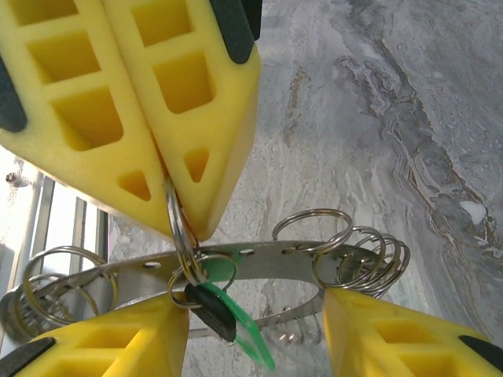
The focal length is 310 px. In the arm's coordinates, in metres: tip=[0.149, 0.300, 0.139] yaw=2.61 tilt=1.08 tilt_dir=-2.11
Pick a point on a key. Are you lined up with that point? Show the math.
Key: pixel (214, 312)
Spot straight below the gripper: (256, 360)
Gap right in the image: about -0.011 m
Gap up in the image: about -0.005 m, ignoring height (the point only appears above the landing spot because of the viewpoint)
Image right, in the arm's axes = (cos(yaw), sin(yaw)) = (cos(2.61), sin(2.61)) = (-0.862, 0.507)
Image up, in the arm's axes = (-sin(yaw), cos(yaw)) = (-0.507, -0.862)
Move = gap right * image right + gap up * image up = -0.011 * (-0.862, 0.507) + (-0.005) * (-0.507, -0.862) = (0.012, -0.001) m
Goal = tip + move = (0.149, 0.300) + (0.012, -0.001) = (0.161, 0.299) m
Distance to move = sqrt(0.012^2 + (-0.001)^2) = 0.012 m
Lined up (within 0.02 m)? 0.012 < 0.02, so yes
